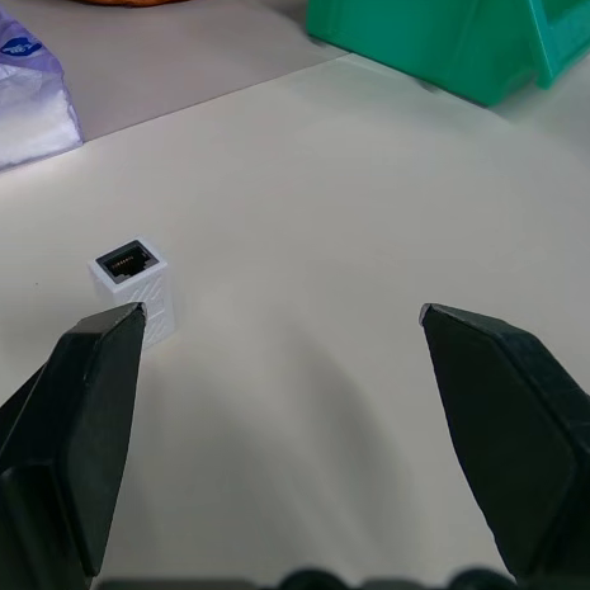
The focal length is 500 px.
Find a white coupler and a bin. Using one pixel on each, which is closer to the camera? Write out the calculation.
White coupler: at (136, 284), depth ≈ 14.8 cm
Bin: at (449, 41), depth ≈ 27.2 cm
Compare the depths: 14.8 < 27.2
Answer: white coupler
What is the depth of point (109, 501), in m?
0.076
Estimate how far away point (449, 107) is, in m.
0.282
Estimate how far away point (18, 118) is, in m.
0.217
